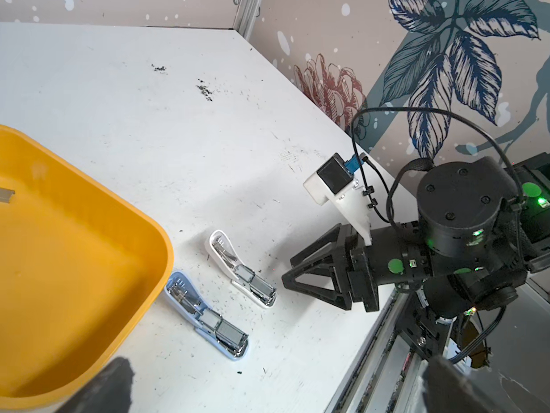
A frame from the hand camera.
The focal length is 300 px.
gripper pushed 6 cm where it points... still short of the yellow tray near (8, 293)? yes
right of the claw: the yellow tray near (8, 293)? no
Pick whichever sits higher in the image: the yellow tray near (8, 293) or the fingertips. the yellow tray near (8, 293)
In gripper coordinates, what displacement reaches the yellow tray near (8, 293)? 23.5 cm left, 10.3 cm down and 14.6 cm forward
